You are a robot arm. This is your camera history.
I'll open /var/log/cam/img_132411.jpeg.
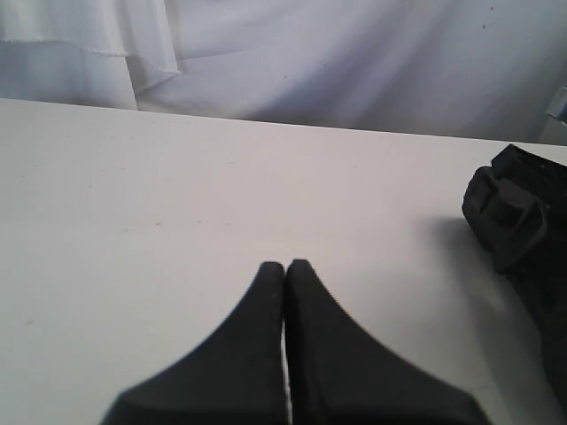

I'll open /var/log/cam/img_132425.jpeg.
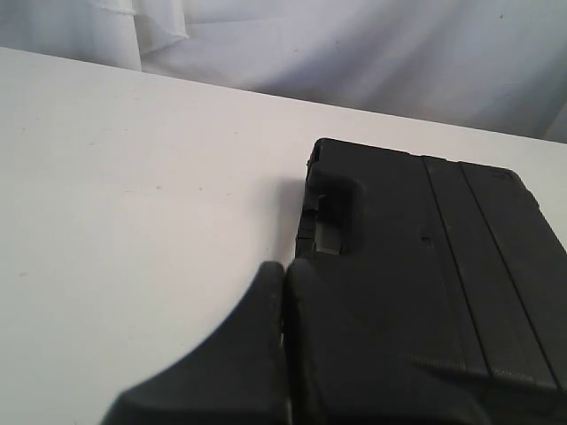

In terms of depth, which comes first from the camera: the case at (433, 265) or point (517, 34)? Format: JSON {"answer": "case at (433, 265)"}
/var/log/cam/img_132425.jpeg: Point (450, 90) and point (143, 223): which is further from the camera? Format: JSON {"answer": "point (450, 90)"}
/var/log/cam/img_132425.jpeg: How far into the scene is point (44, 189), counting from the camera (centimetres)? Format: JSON {"answer_cm": 42.5}
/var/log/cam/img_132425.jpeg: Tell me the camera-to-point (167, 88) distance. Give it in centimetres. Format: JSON {"answer_cm": 65.3}
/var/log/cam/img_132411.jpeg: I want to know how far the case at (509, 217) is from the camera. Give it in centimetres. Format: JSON {"answer_cm": 39.2}
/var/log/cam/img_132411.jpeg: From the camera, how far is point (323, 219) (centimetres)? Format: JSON {"answer_cm": 47.6}
